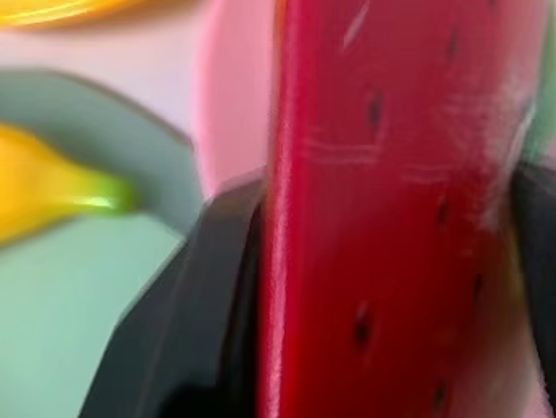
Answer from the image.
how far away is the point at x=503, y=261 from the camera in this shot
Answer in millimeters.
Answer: Roughly 88mm.
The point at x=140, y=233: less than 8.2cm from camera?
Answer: no
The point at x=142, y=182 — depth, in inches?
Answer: 7in from the camera.
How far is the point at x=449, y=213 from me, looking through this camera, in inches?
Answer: Approximately 3in.
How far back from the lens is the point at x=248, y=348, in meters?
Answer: The point at x=248, y=348 sits about 0.06m away.
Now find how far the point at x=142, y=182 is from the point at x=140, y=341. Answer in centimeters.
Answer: Best guess: 13cm.
